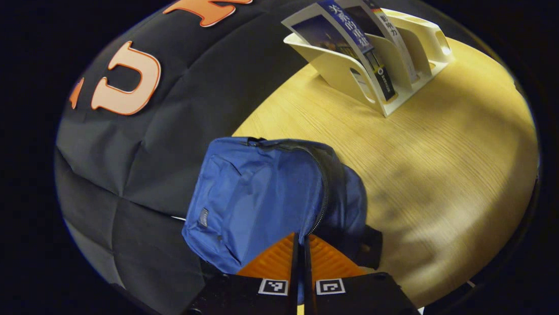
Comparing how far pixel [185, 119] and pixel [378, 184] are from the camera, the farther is pixel [185, 119].
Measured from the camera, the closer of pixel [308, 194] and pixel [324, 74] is pixel [308, 194].
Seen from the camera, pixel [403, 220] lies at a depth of 6.8 inches.
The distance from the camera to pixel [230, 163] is 14.1 inches.
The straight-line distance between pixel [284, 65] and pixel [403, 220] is 24.4 inches.
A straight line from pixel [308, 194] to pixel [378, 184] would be 5.8 inches long.
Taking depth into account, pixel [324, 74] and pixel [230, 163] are 12.6 inches apart.
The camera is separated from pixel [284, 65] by 20.0 inches.
